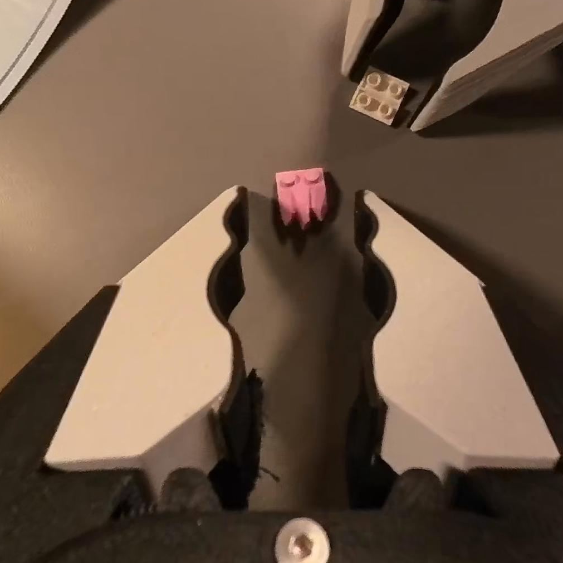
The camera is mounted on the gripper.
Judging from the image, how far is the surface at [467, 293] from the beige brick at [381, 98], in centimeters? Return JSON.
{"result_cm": 9}

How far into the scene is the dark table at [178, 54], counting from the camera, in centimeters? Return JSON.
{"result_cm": 16}

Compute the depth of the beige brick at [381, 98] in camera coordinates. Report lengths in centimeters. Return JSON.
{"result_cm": 15}

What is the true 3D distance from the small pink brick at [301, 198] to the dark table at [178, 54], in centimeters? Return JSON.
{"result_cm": 7}

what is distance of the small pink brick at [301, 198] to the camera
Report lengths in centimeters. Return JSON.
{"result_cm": 15}

